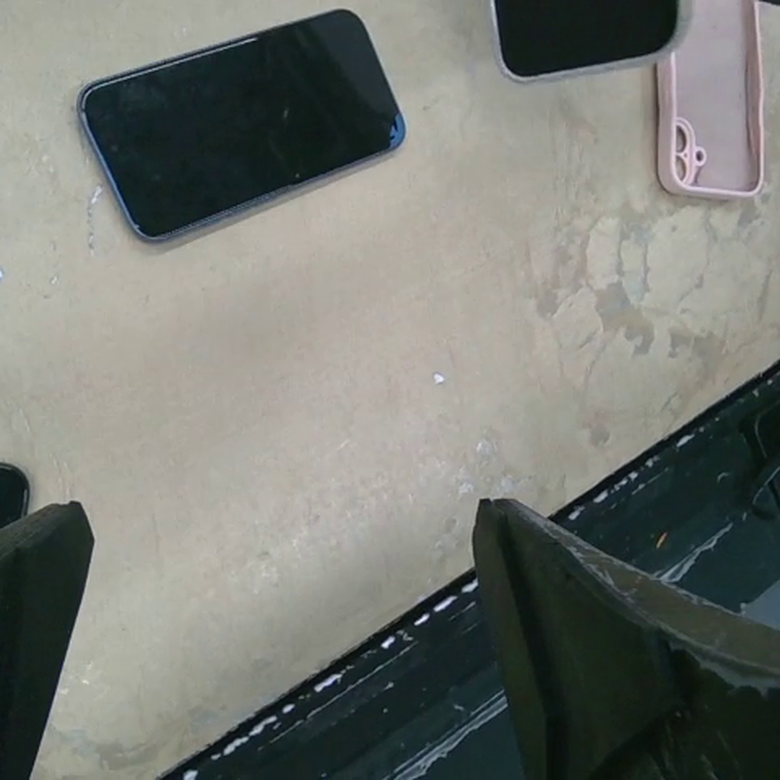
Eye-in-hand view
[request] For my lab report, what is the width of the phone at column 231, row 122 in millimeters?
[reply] 72 mm
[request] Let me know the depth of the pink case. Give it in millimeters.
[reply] 420 mm
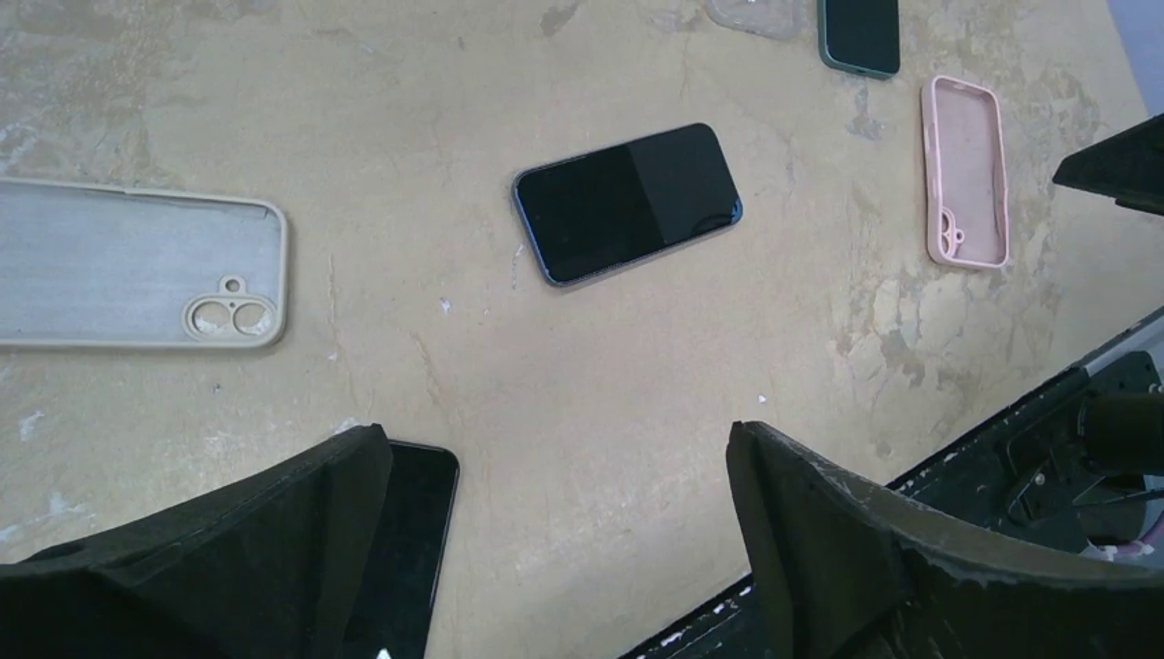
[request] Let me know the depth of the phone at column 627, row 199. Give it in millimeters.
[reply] 363 mm
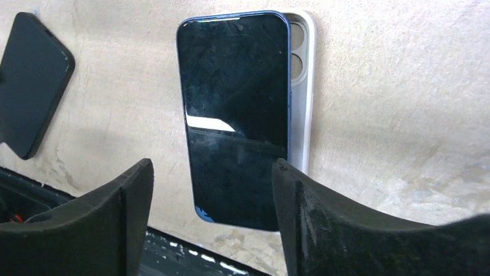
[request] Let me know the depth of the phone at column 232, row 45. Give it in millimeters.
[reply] 169 mm
